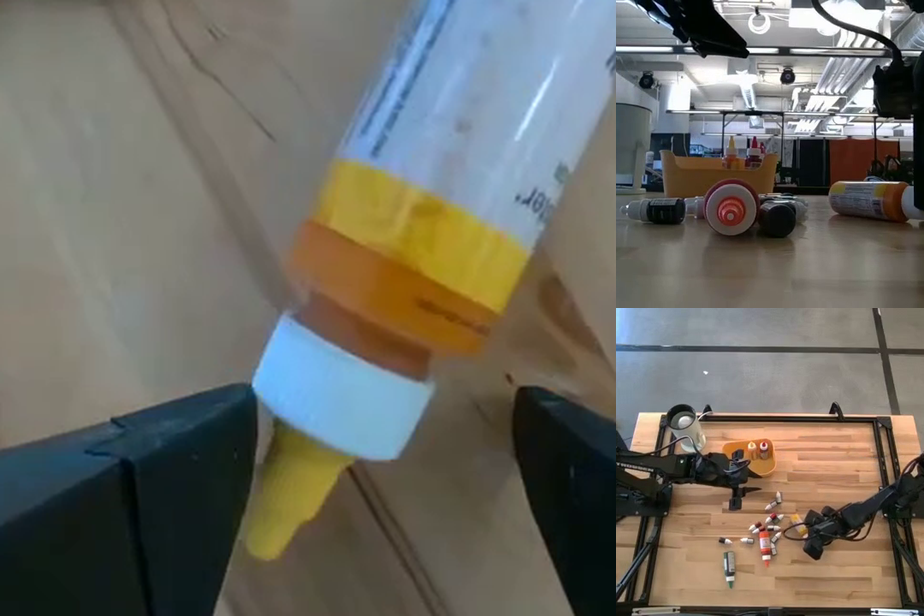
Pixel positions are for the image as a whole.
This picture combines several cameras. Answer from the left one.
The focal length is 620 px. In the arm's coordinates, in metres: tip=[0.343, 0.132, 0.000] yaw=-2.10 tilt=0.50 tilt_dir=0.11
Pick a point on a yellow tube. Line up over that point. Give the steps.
Yellow tube: at (477, 134)
Going straight down, the gripper lands at: (394, 408)
Offset right in the picture ≈ 0.016 m
Offset up in the picture ≈ 0.040 m
Picture right, in the arm's axes = (cos(yaw), sin(yaw)) = (cos(-2.10), sin(-2.10)) = (-0.505, -0.863)
Picture up, in the arm's axes = (-sin(yaw), cos(yaw)) = (0.863, -0.505)
Move = offset right × picture right + offset up × picture up = 0.016 × (-0.505, -0.863) + 0.040 × (0.863, -0.505) = (0.026, -0.034) m
Goal = tip + move = (0.343, 0.132) + (0.026, -0.034) = (0.369, 0.098) m
Distance to move = √(0.026² + (-0.034)²) = 0.043 m
Lined up to begin with (within 0.02 m)? 0.043 ≥ 0.02, so no
